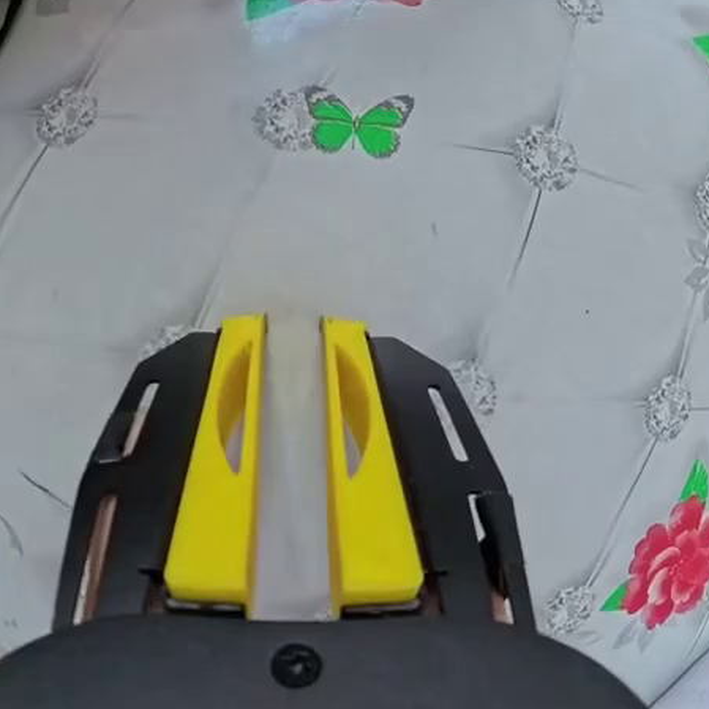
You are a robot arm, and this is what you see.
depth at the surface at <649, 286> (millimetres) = 175
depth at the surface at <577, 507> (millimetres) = 174
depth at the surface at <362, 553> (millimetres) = 69
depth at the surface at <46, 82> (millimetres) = 152
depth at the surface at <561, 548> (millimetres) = 174
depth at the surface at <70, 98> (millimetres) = 153
